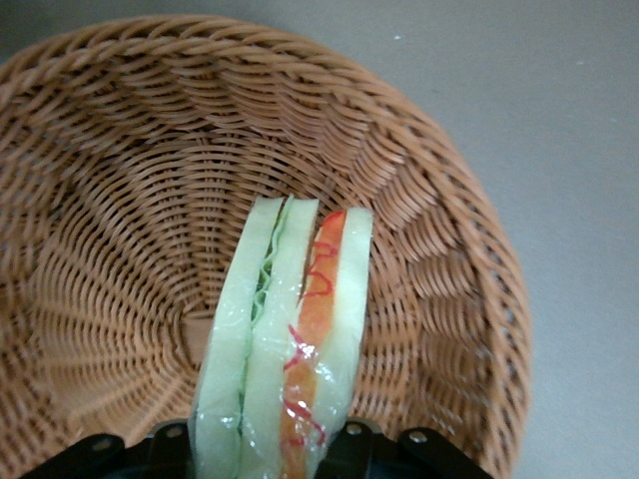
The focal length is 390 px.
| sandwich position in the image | (290, 339) |
